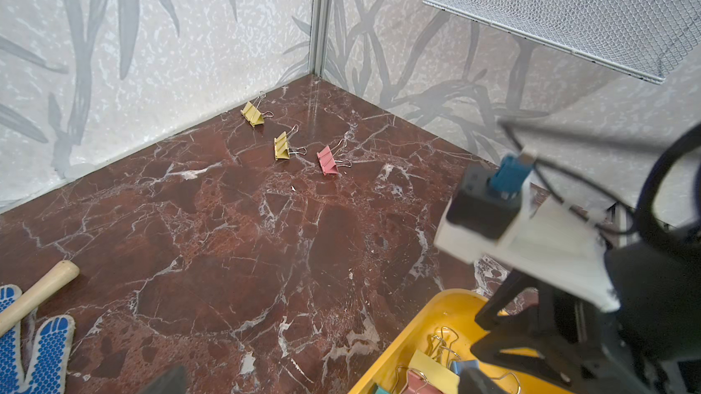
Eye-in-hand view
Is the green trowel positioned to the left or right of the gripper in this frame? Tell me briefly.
Pretty sure it's left.
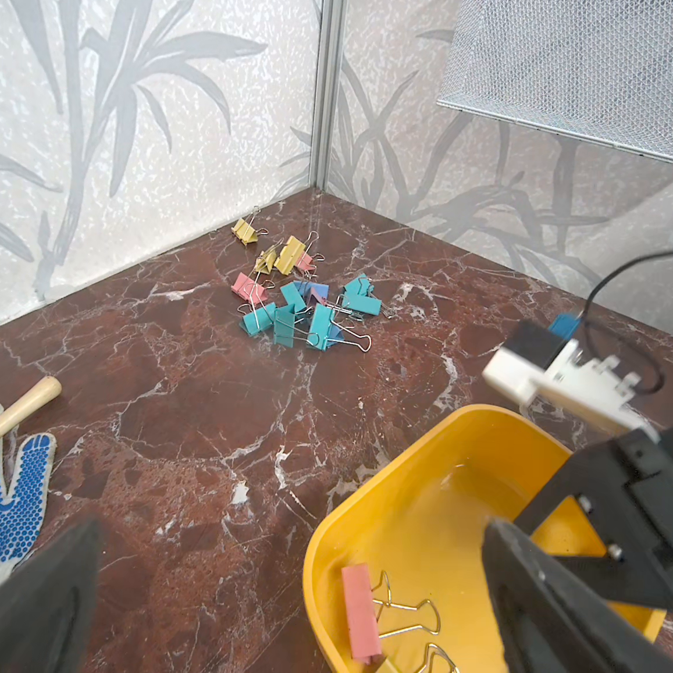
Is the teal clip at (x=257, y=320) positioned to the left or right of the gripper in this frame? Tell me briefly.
Pretty sure it's left.
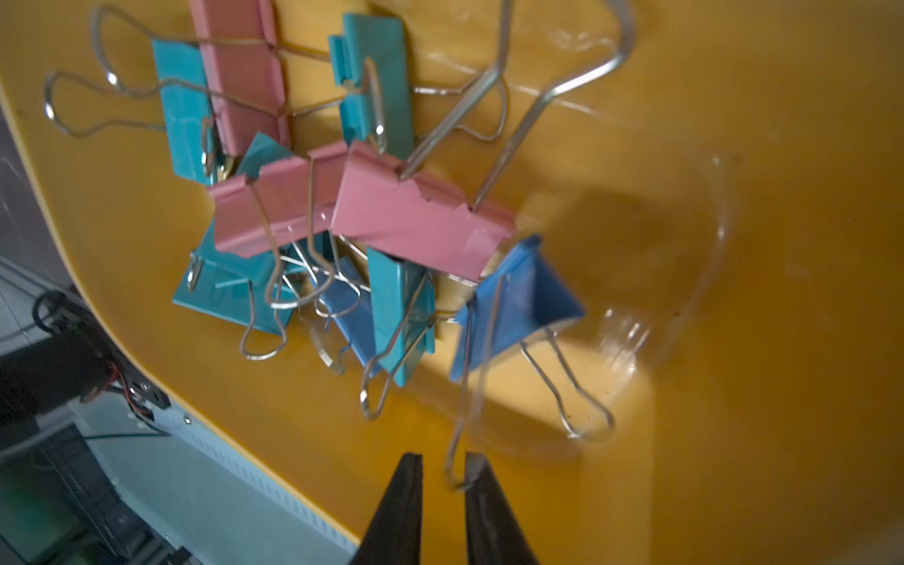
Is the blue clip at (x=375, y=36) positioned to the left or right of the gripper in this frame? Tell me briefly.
Pretty sure it's left.
